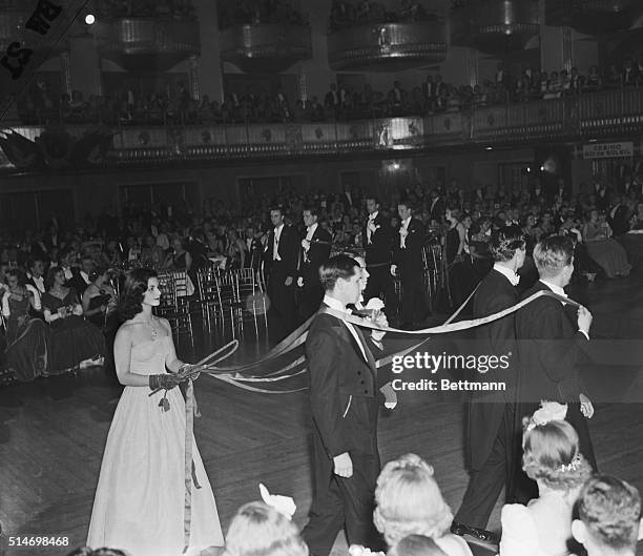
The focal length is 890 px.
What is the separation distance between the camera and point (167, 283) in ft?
40.6

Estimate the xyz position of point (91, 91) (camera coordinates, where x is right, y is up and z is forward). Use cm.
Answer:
(-583, 472, 2255)

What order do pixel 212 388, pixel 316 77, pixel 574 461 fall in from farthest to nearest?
pixel 316 77, pixel 212 388, pixel 574 461

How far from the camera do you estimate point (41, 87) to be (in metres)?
20.8

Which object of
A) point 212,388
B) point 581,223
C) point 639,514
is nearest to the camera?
point 639,514

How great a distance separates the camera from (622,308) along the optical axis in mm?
12156

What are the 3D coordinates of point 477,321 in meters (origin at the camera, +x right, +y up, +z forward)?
(0.87, -0.24, 4.97)

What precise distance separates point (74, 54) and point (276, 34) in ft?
17.3

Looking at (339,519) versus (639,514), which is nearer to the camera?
(639,514)

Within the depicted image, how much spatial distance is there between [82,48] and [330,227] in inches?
372

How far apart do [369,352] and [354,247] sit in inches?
373

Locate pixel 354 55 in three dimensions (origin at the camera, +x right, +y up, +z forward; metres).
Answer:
(0.91, 6.12, 24.39)

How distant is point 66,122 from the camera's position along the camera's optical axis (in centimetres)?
1953

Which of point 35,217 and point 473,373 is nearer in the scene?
point 473,373

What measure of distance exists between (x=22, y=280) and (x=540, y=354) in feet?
22.6

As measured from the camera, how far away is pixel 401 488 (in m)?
2.91

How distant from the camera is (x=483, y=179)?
25.4 meters

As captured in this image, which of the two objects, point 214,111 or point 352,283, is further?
point 214,111

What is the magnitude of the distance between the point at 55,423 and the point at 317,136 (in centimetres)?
1626

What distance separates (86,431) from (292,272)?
469 centimetres

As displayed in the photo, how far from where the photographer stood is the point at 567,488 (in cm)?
328

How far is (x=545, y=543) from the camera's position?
3.25 m

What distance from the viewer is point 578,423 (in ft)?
15.2
